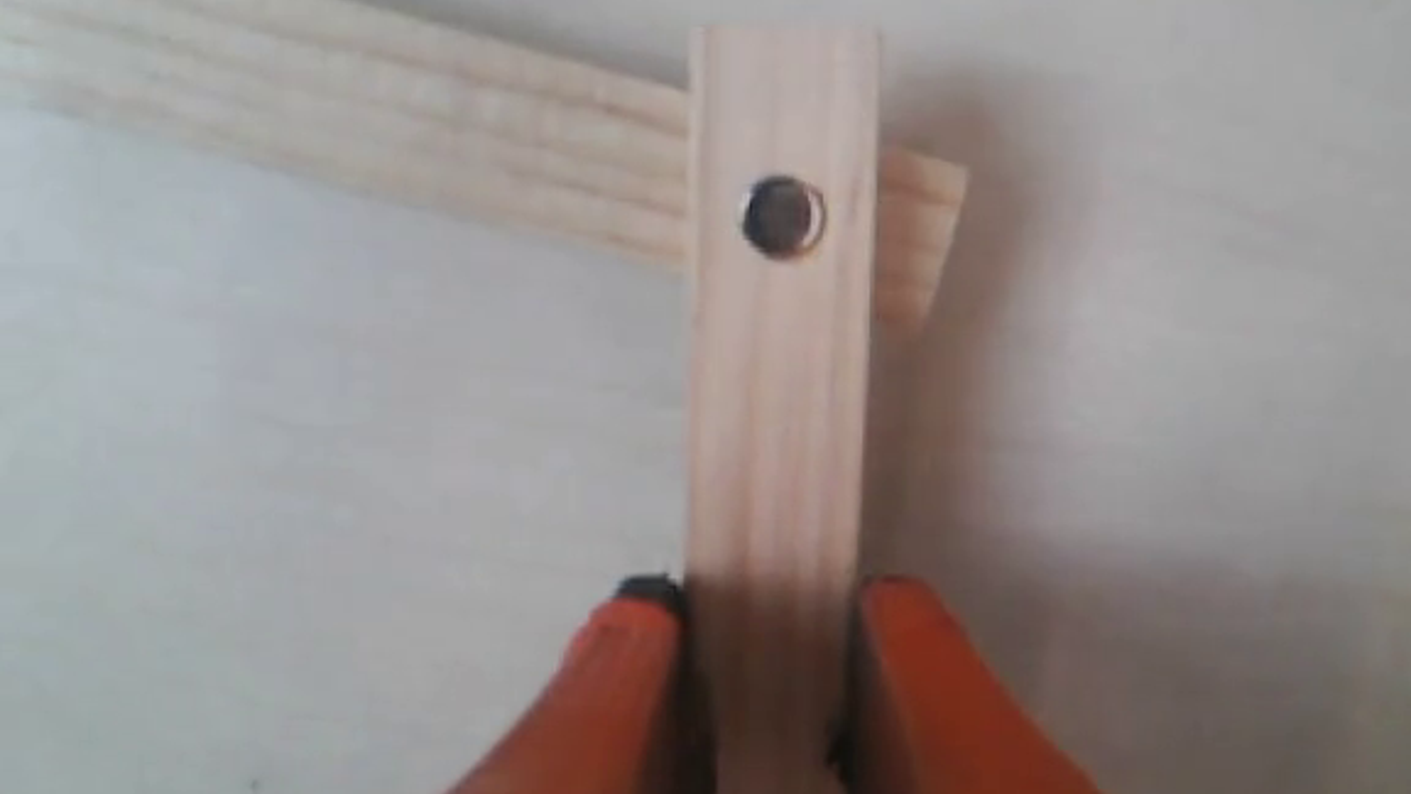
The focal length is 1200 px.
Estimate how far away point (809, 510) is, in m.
0.107
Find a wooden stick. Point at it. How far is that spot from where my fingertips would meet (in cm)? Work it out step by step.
Where the fingertips would meet: at (775, 666), depth ≈ 12.0 cm
Wooden stick: at (253, 67), depth ≈ 11.7 cm
Ahead = object depth - fingertip depth = 11.7 - 12.0 = -0.3 cm
Right of the fingertips ≈ -5.0 cm
Down from the fingertips ≈ -5.9 cm
Distance = sqrt(ahead^2 + right^2 + down^2) = sqrt((-0.3)^2 + (-5.0)^2 + (-5.9)^2) = 7.7 cm
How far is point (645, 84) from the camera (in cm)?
11.5
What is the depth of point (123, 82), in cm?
11.8
